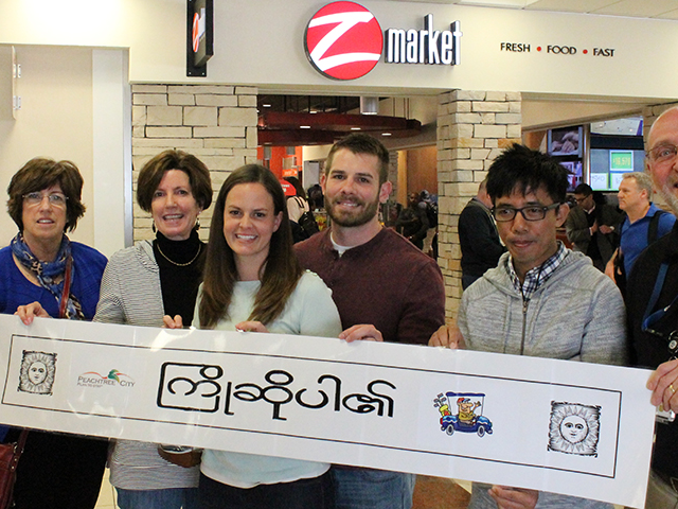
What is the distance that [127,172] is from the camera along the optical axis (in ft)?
18.7

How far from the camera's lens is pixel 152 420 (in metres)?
2.12

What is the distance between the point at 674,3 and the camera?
6210 millimetres

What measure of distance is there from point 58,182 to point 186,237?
0.49 metres

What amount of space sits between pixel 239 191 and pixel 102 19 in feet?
13.7

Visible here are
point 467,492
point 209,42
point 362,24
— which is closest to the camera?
point 467,492

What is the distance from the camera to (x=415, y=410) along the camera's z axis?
6.26 feet

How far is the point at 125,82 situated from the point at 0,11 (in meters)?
1.05

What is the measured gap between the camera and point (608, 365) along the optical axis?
1735 millimetres

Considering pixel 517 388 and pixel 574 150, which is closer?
pixel 517 388

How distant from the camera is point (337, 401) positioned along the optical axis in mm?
1974

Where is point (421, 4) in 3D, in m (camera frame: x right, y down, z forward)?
(0.76, -2.32, 6.22)

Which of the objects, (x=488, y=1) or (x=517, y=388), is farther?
(x=488, y=1)

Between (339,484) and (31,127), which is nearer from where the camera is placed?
(339,484)

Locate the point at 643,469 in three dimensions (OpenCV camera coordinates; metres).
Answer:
(0.78, 0.55, 1.70)

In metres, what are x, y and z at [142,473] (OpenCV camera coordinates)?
(-0.62, 0.69, 2.15)

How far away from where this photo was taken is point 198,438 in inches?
80.8

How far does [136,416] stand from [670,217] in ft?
11.7

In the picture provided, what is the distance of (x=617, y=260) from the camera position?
4.56 meters

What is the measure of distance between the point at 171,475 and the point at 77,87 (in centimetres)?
439

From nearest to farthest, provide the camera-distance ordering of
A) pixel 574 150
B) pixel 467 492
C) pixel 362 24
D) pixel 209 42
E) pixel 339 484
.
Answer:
pixel 339 484
pixel 467 492
pixel 209 42
pixel 362 24
pixel 574 150

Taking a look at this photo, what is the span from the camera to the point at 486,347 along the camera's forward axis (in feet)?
6.44

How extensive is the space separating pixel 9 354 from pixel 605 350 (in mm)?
1894
